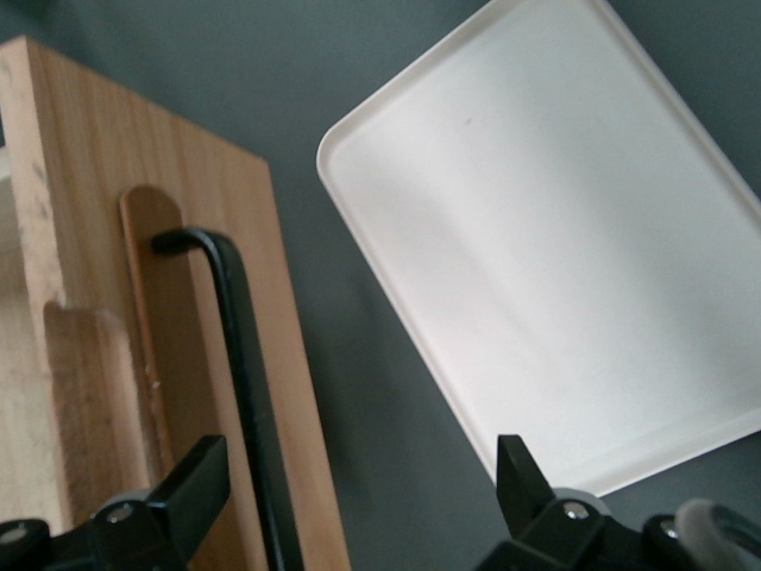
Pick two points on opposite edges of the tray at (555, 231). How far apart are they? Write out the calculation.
Physical size ~ 39.7 cm
Edge pixels: (450, 35), (690, 457)
Apparent size = sqrt((690 - 450)**2 + (457 - 35)**2) = 485 px
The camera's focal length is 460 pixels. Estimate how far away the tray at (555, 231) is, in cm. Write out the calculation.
Distance = focal length * physical size / apparent size = 460 * 39.7 / 485 = 37.7 cm
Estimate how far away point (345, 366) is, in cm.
43.6
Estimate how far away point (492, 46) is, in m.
0.393
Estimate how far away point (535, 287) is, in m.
0.381
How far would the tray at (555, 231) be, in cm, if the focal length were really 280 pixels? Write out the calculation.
Distance = focal length * physical size / apparent size = 280 * 39.7 / 485 = 22.9 cm
